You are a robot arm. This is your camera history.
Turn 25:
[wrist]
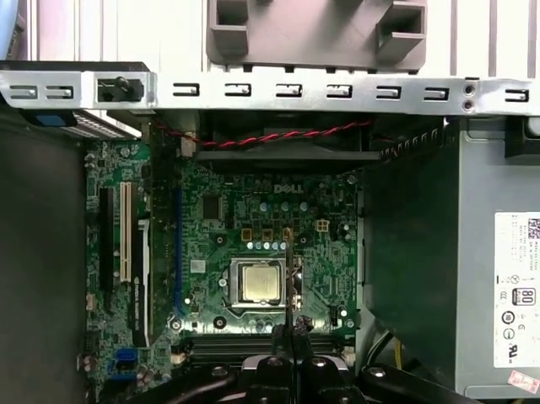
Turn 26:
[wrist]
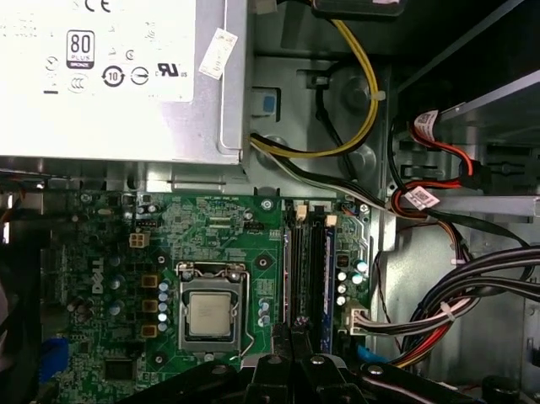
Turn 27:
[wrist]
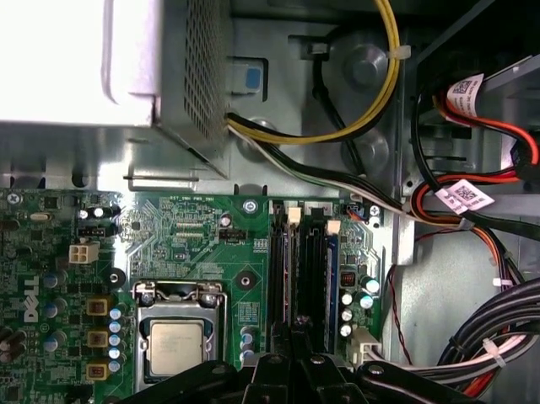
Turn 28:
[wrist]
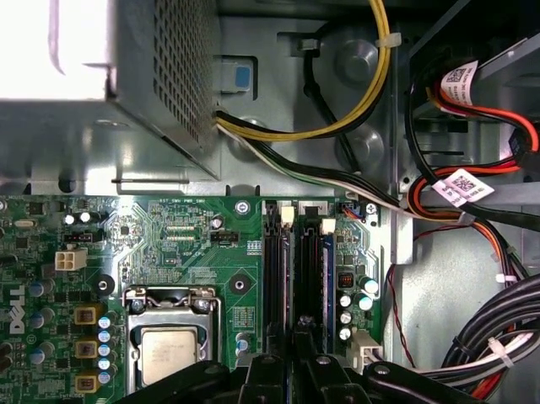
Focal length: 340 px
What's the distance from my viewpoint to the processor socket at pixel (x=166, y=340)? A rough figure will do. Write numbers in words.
Seven inches.
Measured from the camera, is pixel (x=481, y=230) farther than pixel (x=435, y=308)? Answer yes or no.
No.
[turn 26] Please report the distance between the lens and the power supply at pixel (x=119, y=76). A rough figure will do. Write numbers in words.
Four inches.
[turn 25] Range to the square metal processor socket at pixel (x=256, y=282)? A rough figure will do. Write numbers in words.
Twelve inches.
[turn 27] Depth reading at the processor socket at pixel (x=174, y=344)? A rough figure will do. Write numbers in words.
Seven inches.
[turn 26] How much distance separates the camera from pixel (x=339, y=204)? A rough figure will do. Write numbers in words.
Ten inches.
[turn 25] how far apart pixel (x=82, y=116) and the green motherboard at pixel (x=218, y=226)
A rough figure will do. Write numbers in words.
Six inches.
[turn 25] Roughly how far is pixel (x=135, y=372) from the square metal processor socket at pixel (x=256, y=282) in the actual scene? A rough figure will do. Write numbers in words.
Five inches.
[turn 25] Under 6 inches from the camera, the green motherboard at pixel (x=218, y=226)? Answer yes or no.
No.
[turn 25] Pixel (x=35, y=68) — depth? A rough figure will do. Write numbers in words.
Six inches.
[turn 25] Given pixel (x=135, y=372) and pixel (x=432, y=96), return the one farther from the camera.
Pixel (x=135, y=372).
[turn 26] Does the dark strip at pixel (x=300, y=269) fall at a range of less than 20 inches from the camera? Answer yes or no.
Yes.
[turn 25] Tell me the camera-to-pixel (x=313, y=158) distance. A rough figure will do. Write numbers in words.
Six inches.
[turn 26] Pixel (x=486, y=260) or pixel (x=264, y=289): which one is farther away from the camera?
Pixel (x=264, y=289).
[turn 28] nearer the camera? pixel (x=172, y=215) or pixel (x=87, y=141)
Pixel (x=87, y=141).
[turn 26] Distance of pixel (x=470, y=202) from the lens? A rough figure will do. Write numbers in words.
Six inches.
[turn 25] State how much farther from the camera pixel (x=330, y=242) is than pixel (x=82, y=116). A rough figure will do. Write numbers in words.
Five inches.
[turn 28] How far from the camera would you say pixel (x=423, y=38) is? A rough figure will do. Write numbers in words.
Seven inches.
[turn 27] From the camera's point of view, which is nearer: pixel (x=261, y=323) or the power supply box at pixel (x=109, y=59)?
The power supply box at pixel (x=109, y=59).
